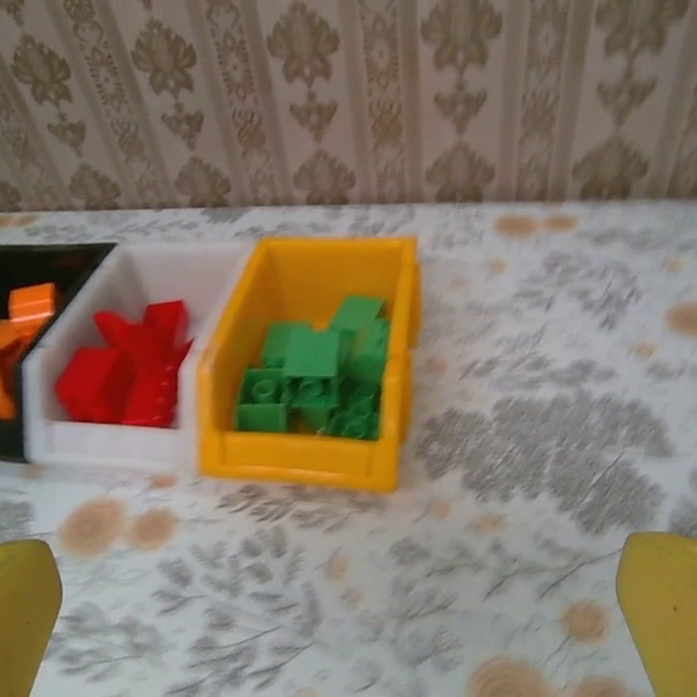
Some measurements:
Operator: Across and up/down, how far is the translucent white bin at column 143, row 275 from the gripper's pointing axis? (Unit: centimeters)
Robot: left 15.4 cm; down 7.1 cm
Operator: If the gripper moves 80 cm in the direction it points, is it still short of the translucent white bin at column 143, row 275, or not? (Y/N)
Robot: N
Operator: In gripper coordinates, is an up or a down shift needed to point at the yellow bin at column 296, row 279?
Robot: down
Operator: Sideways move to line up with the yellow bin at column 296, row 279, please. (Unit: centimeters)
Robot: left 2.6 cm
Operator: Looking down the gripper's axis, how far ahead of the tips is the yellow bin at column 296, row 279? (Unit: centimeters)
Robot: about 34.4 cm
